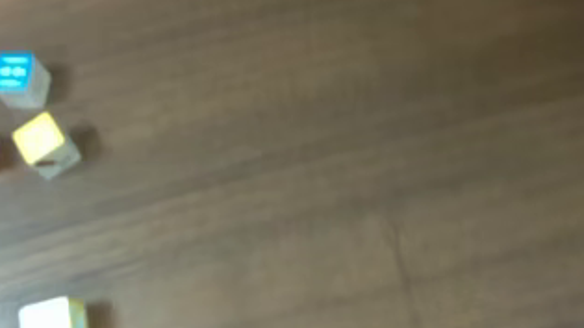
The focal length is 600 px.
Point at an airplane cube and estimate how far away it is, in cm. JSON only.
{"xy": [49, 151], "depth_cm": 42.0}
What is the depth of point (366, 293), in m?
0.378
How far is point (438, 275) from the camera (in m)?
0.375
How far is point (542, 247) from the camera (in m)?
0.371
